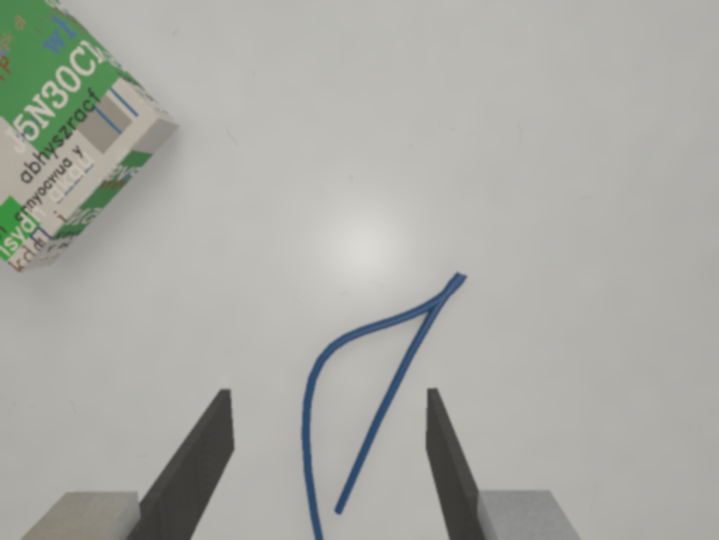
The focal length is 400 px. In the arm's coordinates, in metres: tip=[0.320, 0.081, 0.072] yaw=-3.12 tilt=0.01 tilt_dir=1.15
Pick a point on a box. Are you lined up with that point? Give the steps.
Box: pixel (63, 130)
Where the gripper would land: (345, 302)
Gap right in the image ~ -0.154 m
Gap up in the image ~ 0.106 m
Image right, in the arm's axes = (cos(yaw), sin(yaw)) = (cos(-3.12), sin(-3.12)) = (-1.000, -0.022)
Image up, in the arm's axes = (-sin(yaw), cos(yaw)) = (0.022, -1.000)
Move = gap right * image right + gap up * image up = -0.154 * (-1.000, -0.022) + 0.106 * (0.022, -1.000) = (0.156, -0.103) m
Goal = tip + move = (0.320, 0.081) + (0.156, -0.103) = (0.476, -0.022) m
Distance to move = sqrt(0.156**2 + (-0.103)**2) = 0.187 m
Lined up (within 0.02 m)? 0.187 >= 0.02, so no
